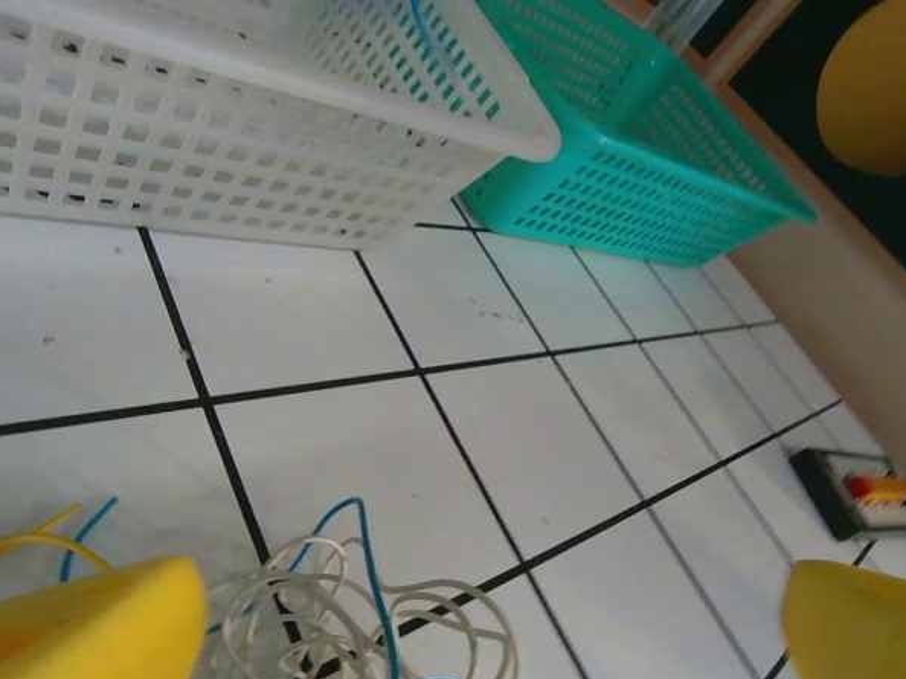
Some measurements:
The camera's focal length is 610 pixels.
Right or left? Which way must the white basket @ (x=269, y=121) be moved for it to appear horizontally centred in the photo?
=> Right
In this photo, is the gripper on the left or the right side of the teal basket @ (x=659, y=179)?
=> Left
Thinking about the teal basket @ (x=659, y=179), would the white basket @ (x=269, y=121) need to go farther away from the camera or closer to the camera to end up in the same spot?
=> Farther
